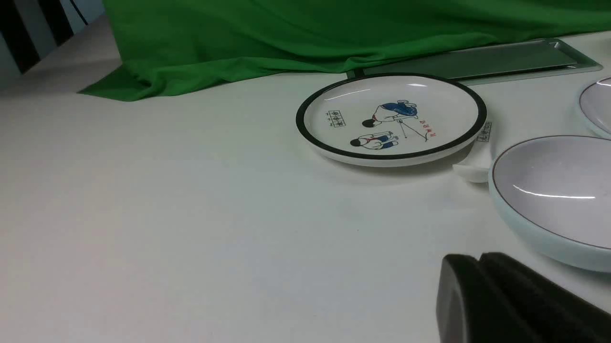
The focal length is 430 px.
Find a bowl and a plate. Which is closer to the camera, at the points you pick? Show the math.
Bowl: at (548, 175), depth ≈ 36.0 cm
Plate: at (383, 119), depth ≈ 46.6 cm
Compare the depths: 36.0 < 46.6
Answer: bowl
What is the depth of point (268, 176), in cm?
41.4
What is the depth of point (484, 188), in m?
0.363
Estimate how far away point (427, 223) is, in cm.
33.7
